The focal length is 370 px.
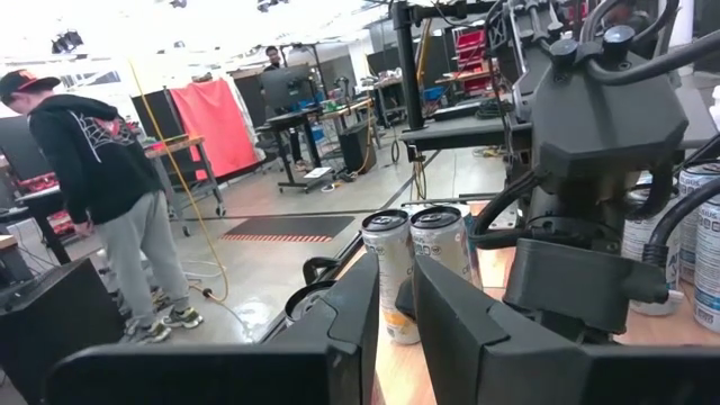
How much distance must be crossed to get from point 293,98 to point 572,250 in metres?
4.300

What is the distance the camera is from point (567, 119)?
0.178 metres

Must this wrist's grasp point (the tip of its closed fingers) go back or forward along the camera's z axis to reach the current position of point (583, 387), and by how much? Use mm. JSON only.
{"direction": "back", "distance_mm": 73}

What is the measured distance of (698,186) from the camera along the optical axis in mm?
427

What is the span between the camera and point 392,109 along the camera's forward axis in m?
5.349

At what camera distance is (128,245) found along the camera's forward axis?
6.618 feet

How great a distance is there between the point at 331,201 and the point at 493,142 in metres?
2.973

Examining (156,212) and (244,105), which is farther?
(244,105)

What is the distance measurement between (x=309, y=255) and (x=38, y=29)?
429.3 centimetres

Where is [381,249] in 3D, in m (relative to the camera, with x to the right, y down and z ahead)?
(0.020, 0.047, 0.395)

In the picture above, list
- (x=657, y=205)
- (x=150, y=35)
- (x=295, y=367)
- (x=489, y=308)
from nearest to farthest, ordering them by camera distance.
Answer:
(x=295, y=367)
(x=489, y=308)
(x=657, y=205)
(x=150, y=35)

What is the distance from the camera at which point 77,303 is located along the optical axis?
2.082 m

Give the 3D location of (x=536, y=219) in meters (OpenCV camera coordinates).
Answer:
(0.106, 0.009, 0.224)

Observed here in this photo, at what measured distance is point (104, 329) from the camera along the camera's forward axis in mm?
2218

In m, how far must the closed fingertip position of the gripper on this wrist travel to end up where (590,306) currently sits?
0.105

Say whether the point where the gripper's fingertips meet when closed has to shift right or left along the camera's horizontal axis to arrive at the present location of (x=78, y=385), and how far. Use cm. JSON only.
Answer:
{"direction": "left", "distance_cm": 3.8}

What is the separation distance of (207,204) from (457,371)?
533.4cm

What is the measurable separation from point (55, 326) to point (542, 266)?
251.3 cm

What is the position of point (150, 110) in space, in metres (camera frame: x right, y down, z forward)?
(-2.655, -1.184, 4.510)

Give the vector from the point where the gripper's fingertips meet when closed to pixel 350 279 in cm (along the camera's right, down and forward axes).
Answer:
(-1.3, -0.2, -2.4)

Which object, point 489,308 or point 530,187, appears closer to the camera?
point 489,308

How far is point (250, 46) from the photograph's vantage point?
5.288m

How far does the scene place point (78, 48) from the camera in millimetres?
4364

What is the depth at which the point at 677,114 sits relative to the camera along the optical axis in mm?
160

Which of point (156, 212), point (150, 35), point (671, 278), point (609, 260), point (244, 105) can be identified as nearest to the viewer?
point (609, 260)

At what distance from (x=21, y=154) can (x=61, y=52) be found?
106.66 inches

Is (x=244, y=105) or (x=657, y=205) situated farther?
(x=244, y=105)
